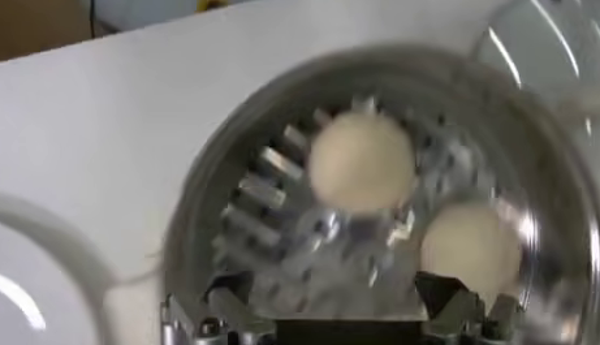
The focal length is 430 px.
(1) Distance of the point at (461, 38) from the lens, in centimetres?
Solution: Approx. 49.9 centimetres
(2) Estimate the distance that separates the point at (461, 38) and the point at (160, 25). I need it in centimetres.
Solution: Approx. 34.1 centimetres
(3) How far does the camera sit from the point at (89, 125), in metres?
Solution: Approx. 0.448 metres
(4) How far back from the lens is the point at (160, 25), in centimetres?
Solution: Approx. 45.8 centimetres
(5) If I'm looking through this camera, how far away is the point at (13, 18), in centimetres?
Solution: Approx. 112.2 centimetres
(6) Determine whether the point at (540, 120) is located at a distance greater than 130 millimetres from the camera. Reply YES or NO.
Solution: YES
